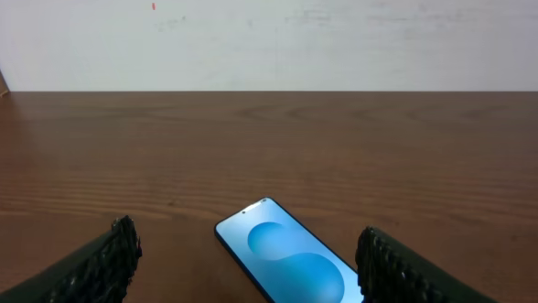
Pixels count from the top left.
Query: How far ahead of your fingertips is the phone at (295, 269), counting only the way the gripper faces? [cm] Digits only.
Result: 11.2
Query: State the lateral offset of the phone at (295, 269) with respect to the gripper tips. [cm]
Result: 4.2 to the right
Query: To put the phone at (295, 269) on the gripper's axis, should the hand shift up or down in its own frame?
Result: down
